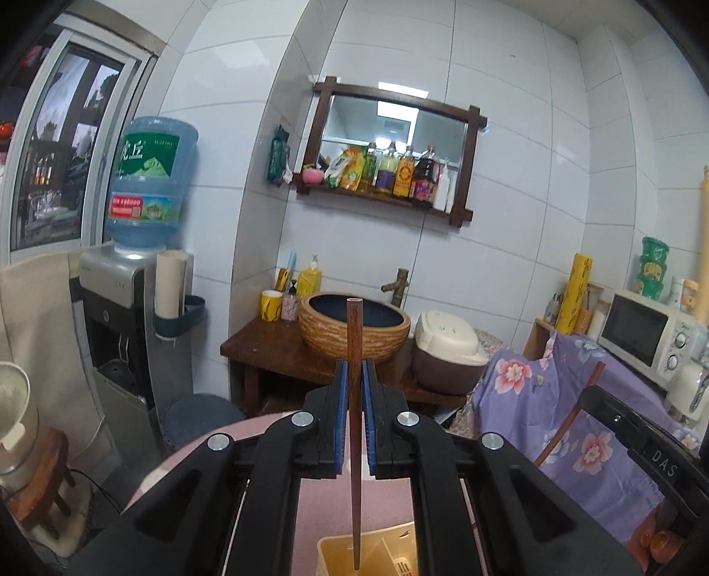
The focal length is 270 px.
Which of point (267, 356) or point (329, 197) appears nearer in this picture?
point (267, 356)

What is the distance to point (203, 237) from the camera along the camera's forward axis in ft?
2.50

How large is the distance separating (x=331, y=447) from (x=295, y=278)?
1146 mm

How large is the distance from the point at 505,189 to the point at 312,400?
127.9 cm

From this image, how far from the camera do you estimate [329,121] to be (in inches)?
40.32

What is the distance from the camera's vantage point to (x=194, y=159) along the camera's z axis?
2.294ft

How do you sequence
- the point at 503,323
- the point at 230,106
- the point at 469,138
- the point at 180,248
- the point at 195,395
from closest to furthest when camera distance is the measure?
the point at 230,106
the point at 180,248
the point at 195,395
the point at 469,138
the point at 503,323

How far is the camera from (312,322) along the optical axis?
31.99 inches

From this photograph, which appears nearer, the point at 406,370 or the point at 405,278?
the point at 406,370

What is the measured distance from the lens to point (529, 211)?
103.9 centimetres

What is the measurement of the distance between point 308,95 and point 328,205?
0.53m

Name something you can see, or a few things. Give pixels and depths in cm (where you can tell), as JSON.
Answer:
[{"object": "water dispenser", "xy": [133, 283]}, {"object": "microwave", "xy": [642, 332]}, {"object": "woven basin", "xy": [325, 334], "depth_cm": 79.1}, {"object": "rice cooker", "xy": [447, 350], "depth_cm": 70.5}, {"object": "cream utensil holder", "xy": [376, 554]}, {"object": "dark wooden chopstick", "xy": [353, 425]}]

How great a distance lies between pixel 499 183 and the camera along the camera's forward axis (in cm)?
102.4

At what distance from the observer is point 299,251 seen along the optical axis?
3.795ft

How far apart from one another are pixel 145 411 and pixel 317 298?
2.417 feet

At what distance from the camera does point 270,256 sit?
3.535 ft

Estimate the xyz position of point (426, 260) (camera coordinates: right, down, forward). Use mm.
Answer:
(305, -158, 1134)

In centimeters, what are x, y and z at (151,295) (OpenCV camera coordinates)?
(-55.3, -0.5, 58.9)
